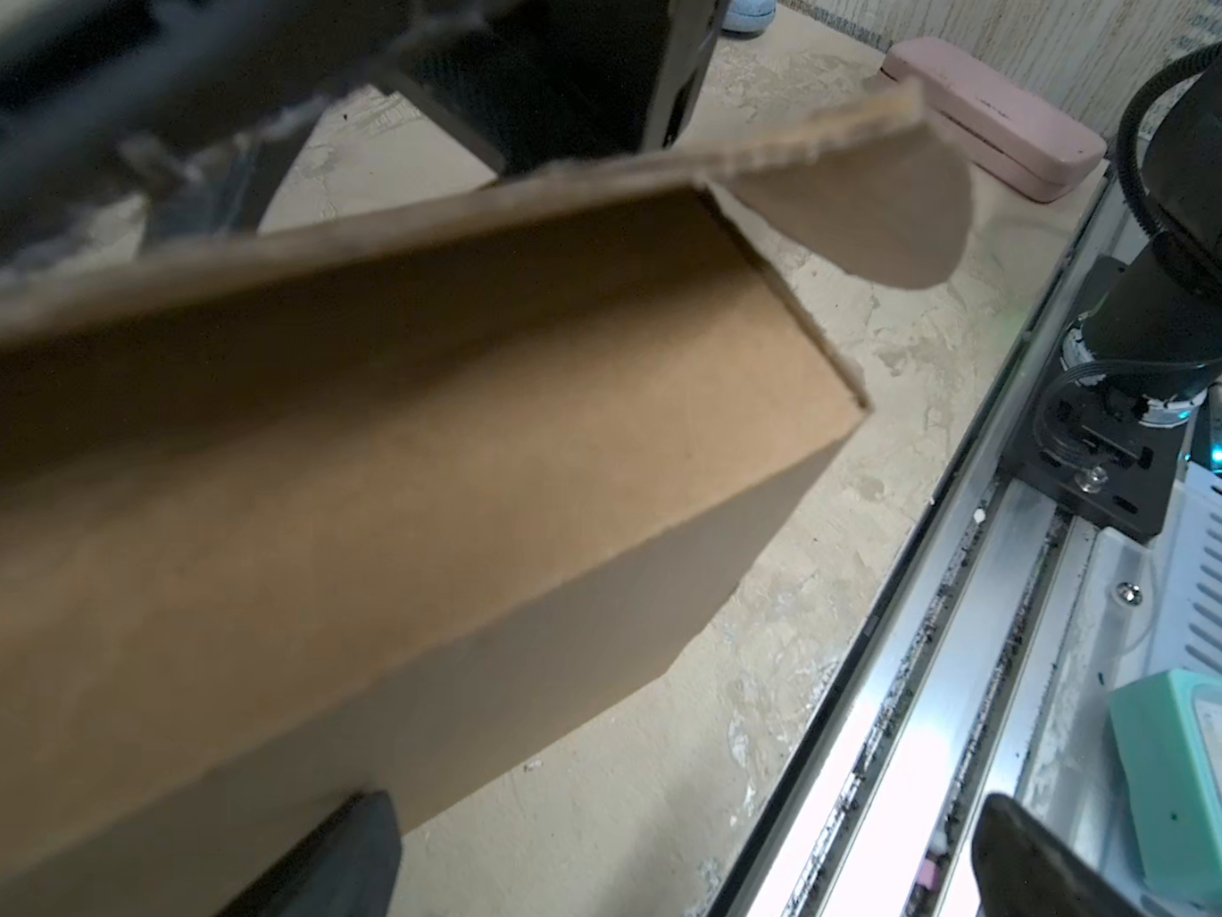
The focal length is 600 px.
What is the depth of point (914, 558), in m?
0.254
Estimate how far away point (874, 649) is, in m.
0.228
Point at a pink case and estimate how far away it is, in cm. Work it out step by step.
Position in the image: (1007, 129)
Opposite edges: (886, 54), (1084, 178)
Size in the image = √((1084 - 886)² + (178 - 54)²) = 234 px
Real size ≈ 16.7 cm
Depth = focal length × real size / size in the image = 600 × 16.7 / 234 = 42.8 cm
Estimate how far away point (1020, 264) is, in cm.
37.5
